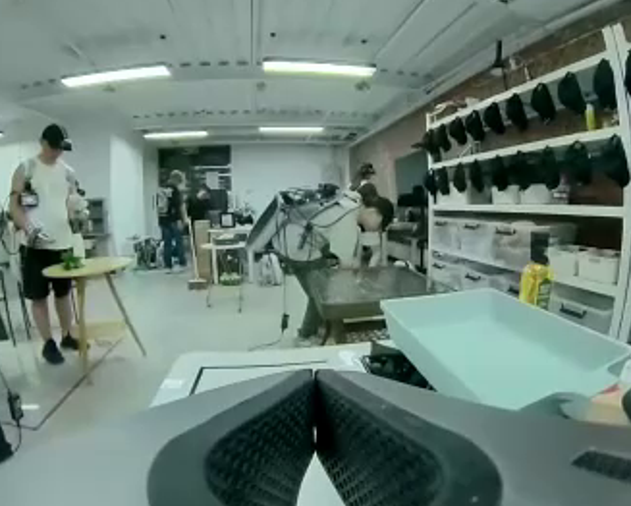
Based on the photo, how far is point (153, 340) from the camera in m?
2.29

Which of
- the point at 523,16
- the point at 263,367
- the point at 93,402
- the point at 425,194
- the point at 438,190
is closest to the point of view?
the point at 263,367

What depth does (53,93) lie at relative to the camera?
2821 mm

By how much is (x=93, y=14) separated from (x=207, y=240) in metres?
3.01

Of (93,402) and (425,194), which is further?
(425,194)

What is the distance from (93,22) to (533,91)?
3925mm

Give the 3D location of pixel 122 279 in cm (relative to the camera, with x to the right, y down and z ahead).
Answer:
(-307.8, 46.2, 416.4)

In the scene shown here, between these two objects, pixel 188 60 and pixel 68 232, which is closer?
pixel 68 232

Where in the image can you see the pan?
[506,342]

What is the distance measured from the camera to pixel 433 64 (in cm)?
351.6

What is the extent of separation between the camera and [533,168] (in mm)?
1726

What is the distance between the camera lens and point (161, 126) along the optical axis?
15.472 ft

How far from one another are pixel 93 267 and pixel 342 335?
1662 mm

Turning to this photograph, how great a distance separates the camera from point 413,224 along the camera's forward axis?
4.46 metres

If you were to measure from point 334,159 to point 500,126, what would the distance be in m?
3.50

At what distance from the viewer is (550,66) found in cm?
196.7

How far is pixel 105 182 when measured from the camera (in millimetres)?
4118

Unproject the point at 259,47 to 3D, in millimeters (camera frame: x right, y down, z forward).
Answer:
(-675, -2476, 2989)
